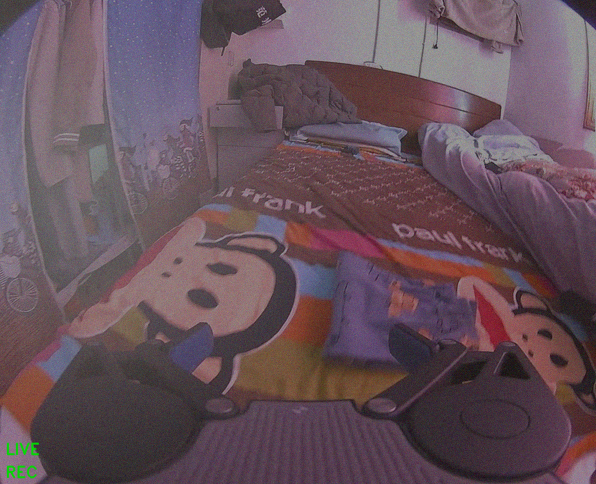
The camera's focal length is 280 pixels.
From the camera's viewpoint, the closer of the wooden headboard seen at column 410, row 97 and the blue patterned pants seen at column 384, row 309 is the blue patterned pants.
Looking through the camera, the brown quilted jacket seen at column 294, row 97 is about one hundred twenty-seven centimetres away.
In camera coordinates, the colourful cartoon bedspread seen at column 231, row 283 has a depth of thirty-seven centimetres.
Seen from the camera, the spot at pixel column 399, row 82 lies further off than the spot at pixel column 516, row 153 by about forty-eight centimetres.
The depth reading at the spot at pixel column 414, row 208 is seventy-five centimetres.
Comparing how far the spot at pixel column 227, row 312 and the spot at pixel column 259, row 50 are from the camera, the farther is the spot at pixel column 259, row 50.
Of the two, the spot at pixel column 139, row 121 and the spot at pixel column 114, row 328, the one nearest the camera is the spot at pixel column 114, row 328.
